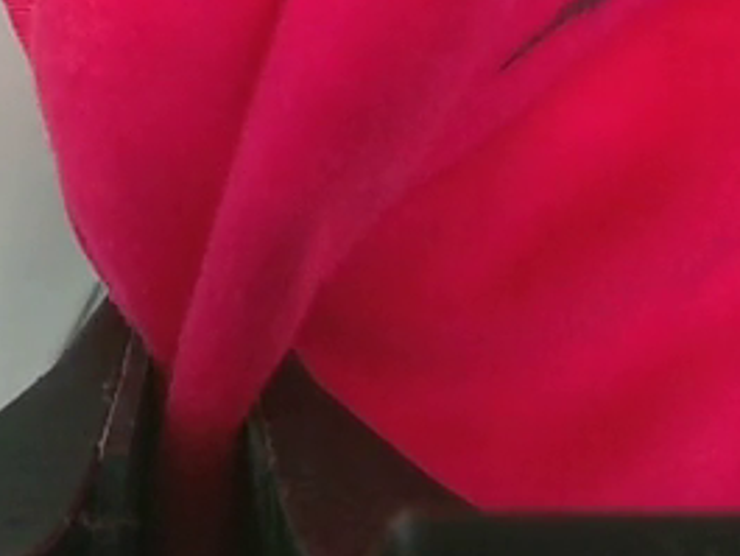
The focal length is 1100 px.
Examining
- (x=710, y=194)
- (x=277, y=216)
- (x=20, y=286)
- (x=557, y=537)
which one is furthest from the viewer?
(x=20, y=286)

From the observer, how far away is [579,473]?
18.0 cm

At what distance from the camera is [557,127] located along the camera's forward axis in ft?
0.51

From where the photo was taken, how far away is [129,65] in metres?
0.10

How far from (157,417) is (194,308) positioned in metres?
0.01

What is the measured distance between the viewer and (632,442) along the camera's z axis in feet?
0.59

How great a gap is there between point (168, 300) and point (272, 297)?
13 mm

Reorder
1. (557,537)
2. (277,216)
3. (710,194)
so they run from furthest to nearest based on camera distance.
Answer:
(710,194), (277,216), (557,537)

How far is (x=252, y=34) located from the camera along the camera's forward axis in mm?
101

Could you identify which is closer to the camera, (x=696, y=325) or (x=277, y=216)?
(x=277, y=216)

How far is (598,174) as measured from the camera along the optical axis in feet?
0.53

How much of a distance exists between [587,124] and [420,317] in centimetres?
3.6

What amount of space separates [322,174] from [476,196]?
2.34 inches

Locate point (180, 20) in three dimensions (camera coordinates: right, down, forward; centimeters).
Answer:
(-1.7, -2.4, 9.8)

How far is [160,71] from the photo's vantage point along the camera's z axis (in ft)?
0.32

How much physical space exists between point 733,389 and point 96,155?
11.8 centimetres

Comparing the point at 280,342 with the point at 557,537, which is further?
the point at 280,342

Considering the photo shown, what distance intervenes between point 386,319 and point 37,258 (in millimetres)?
220

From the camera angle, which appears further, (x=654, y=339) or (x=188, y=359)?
(x=654, y=339)

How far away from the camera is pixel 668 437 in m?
0.18

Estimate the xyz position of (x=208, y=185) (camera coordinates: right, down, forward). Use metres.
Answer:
(-0.015, -0.009, 0.103)

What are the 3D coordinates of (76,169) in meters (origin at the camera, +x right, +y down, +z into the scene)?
(-0.028, -0.010, 0.101)

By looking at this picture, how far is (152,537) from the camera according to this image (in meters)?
0.10
